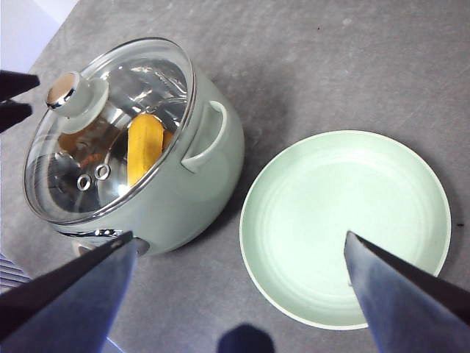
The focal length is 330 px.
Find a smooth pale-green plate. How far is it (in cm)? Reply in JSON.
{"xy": [338, 182], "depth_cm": 36.3}
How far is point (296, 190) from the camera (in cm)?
38.2
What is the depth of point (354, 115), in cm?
39.9
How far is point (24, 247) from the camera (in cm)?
56.9
